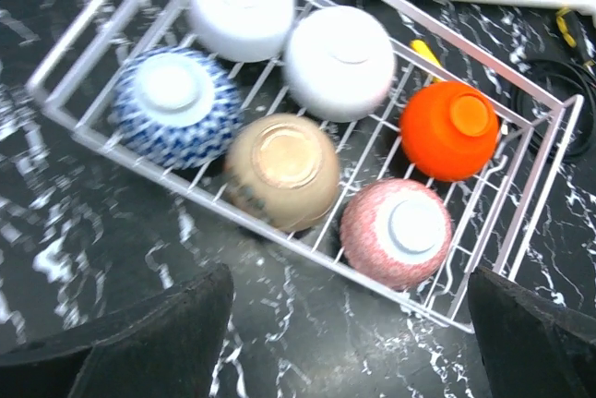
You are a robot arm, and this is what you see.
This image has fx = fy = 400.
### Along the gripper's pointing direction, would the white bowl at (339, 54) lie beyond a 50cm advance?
No.

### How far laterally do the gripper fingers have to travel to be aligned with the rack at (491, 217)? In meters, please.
0.159m right.

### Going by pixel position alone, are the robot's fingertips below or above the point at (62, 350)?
Above.

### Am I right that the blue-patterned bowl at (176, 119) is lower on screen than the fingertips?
No.

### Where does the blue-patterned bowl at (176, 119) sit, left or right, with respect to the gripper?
Left.

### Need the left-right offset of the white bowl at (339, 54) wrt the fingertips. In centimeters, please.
1.3cm left.

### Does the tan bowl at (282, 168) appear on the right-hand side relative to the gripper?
No.

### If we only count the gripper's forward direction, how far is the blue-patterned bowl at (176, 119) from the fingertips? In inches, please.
8.1in.

